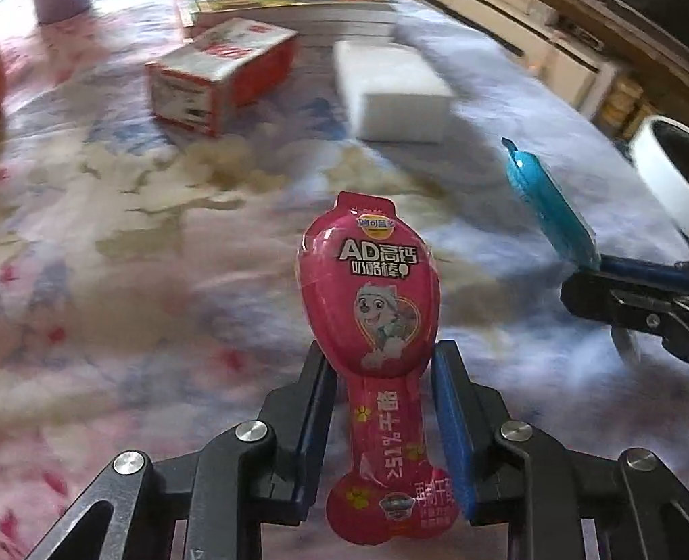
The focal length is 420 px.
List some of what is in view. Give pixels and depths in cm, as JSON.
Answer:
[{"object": "pink wrapper", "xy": [368, 298], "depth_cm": 11.6}, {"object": "flowered tablecloth", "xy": [40, 298], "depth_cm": 15.1}]

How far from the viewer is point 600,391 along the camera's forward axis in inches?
6.39

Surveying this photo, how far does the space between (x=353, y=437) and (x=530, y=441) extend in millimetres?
48

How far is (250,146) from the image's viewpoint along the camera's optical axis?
0.220 meters

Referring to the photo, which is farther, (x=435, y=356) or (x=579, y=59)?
(x=579, y=59)

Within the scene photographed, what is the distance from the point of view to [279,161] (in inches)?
8.47

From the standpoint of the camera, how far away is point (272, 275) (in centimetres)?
17.4

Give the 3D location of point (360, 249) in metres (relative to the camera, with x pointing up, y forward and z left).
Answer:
(0.009, 0.122, -0.004)

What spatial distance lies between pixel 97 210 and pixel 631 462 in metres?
0.223

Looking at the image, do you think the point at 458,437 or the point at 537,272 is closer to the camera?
the point at 458,437

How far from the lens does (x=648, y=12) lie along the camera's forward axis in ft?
3.083

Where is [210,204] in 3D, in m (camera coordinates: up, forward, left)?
(0.035, 0.192, 0.064)

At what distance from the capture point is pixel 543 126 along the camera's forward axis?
0.276 meters

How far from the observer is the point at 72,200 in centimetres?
18.2

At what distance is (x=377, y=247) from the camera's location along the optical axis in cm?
12.3

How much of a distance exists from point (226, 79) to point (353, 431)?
194 millimetres

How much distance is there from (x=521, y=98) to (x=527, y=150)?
7.7 centimetres
